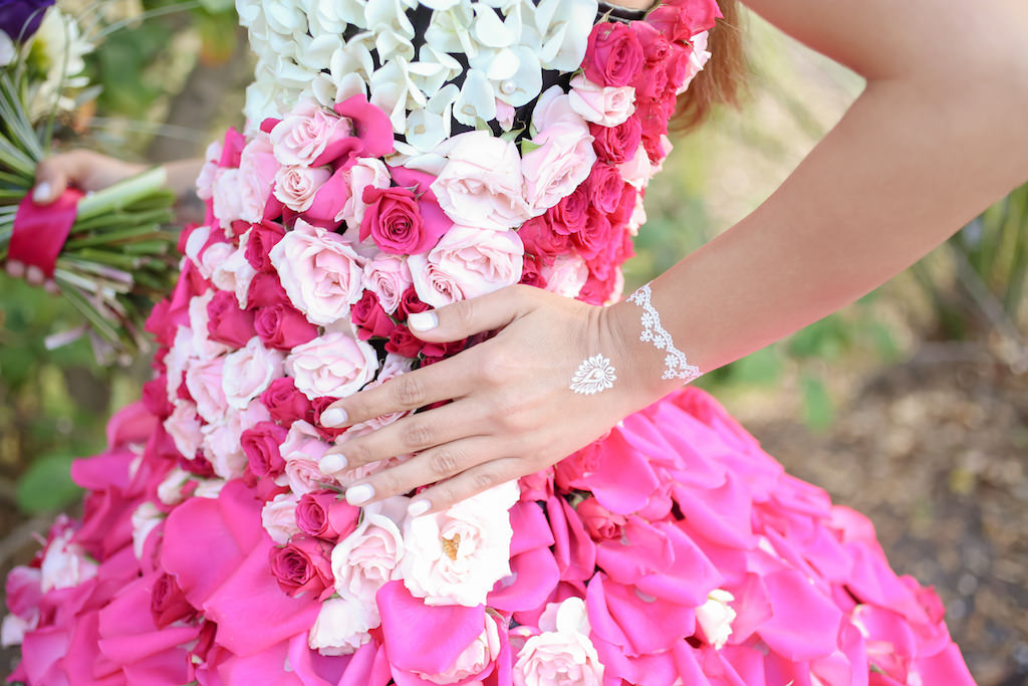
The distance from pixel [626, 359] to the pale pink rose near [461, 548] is 12.9 cm.
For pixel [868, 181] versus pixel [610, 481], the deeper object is pixel [610, 481].
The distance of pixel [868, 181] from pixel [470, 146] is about 18.9 cm.
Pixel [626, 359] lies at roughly 56.6 cm from the camera.
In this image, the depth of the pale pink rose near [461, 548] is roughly 55.3 cm.
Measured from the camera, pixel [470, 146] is 54.1 cm away.
